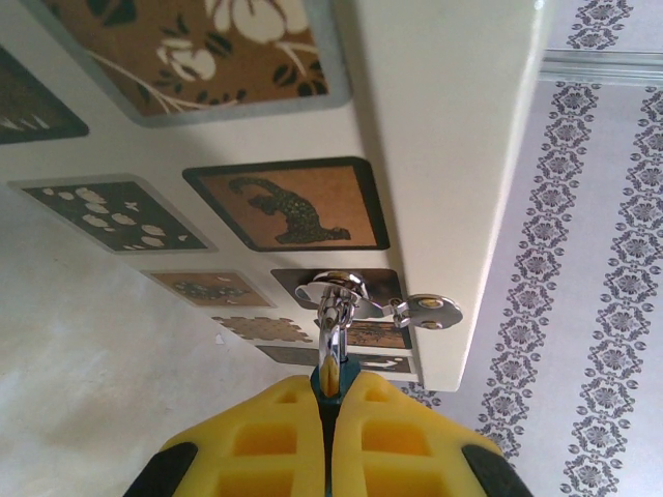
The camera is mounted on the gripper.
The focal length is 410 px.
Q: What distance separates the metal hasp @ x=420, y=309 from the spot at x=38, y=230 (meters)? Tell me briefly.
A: About 0.113 metres, straight-line.
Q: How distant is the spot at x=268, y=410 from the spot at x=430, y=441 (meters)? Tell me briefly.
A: Around 0.029 metres, point to point.
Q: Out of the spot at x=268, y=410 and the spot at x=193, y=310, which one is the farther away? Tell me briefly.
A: The spot at x=193, y=310 is farther.
